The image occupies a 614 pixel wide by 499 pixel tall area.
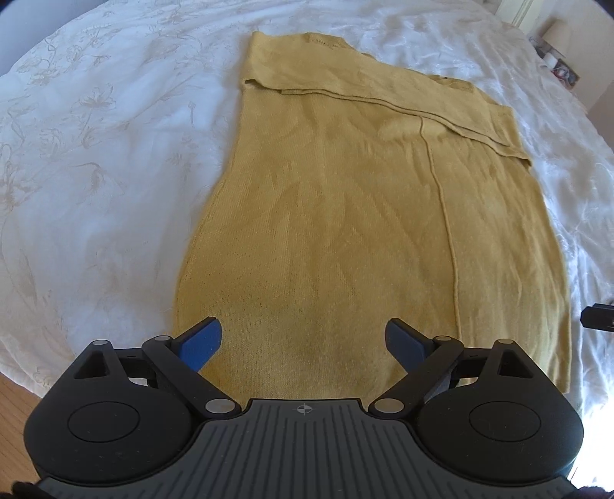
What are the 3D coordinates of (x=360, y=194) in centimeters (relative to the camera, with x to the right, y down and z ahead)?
(4.9, -5.4, 23.9)

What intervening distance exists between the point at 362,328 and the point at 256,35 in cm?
40.8

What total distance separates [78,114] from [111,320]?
0.848 feet

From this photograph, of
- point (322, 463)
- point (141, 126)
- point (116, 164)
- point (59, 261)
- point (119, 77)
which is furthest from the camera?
point (119, 77)

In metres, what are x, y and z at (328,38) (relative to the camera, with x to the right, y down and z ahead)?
(0.038, -0.334, 0.344)

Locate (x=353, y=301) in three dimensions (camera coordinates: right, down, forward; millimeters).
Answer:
(35, 32, 197)

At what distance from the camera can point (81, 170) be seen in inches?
7.74

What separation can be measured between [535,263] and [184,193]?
1.166 feet

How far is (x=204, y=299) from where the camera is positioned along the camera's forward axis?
0.564ft

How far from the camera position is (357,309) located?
0.20m

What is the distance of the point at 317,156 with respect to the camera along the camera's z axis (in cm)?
24.8

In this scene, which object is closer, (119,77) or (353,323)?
(353,323)

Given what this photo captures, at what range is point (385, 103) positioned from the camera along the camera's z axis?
295mm

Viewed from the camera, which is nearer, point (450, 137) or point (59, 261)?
point (59, 261)

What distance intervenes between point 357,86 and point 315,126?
103 mm

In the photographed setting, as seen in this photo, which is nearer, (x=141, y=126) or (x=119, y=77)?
(x=141, y=126)

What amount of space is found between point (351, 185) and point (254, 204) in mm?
87

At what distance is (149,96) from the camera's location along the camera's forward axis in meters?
0.25

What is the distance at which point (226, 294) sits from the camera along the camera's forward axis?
0.18 m

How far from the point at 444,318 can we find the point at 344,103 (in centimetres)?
24.6

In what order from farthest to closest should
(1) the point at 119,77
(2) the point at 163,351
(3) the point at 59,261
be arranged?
(1) the point at 119,77 → (3) the point at 59,261 → (2) the point at 163,351

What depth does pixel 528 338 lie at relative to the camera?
0.674ft

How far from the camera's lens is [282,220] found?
0.21 m
